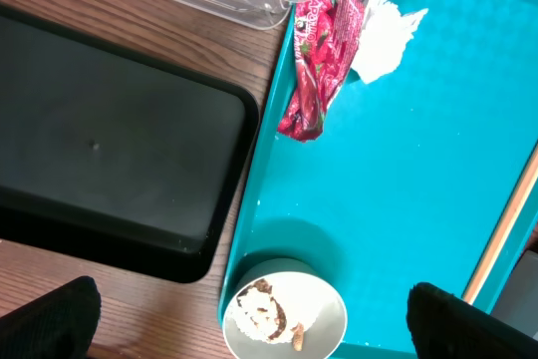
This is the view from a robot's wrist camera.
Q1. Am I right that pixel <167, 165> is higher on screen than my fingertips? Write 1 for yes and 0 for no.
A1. 1

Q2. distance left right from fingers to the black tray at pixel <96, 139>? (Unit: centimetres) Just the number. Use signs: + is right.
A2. -14.6

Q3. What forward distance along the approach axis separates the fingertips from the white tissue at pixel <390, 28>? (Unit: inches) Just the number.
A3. 8.2

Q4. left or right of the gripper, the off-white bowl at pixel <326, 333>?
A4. right

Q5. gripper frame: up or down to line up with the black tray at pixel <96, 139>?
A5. down

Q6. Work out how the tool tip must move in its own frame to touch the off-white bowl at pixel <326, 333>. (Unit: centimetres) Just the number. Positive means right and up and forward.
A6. 7.5, -22.2, 16.4

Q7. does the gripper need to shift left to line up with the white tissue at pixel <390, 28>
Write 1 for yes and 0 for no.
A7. 0

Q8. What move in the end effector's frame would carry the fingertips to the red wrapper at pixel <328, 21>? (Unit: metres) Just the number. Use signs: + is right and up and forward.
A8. 0.058, 0.073, 0.213

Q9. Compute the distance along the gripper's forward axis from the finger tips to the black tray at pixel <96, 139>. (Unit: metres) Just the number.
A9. 0.211

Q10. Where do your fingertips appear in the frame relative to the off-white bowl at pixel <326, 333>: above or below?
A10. above

